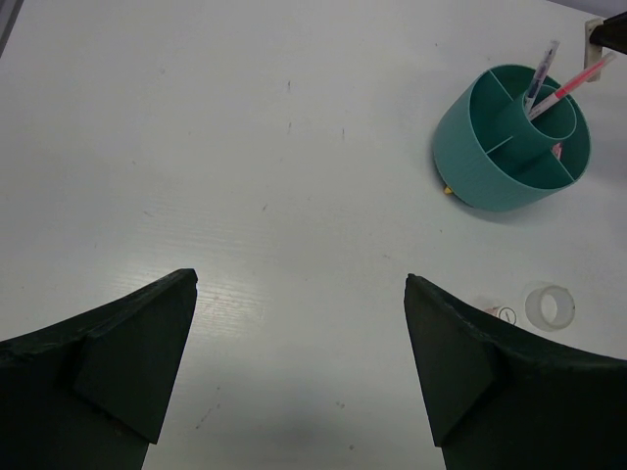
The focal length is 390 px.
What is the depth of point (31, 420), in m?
0.066
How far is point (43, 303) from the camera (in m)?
0.340
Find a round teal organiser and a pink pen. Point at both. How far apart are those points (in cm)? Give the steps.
Round teal organiser: at (512, 152), depth ≈ 40.0 cm
Pink pen: at (608, 58), depth ≈ 35.4 cm
Offset across the image ≈ 10.2 cm
Depth offset = 40.0 − 35.4 = 4.6 cm
Total distance = √(offset across the image² + depth offset²) = √(10.2² + 4.6²) = 11.2 cm
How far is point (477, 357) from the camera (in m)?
0.082
